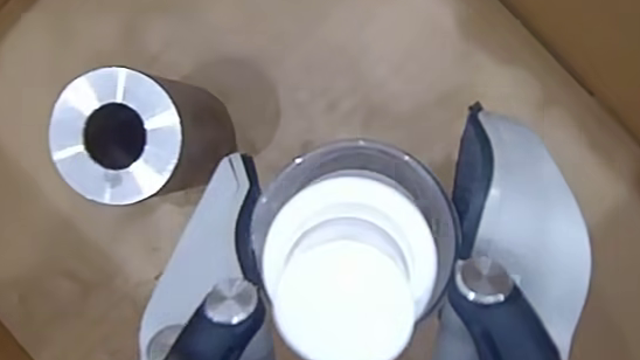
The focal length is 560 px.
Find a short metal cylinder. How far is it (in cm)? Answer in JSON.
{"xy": [127, 136], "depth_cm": 15.9}
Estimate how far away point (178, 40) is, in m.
0.201
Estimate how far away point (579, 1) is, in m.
0.141
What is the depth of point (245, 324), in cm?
8.8
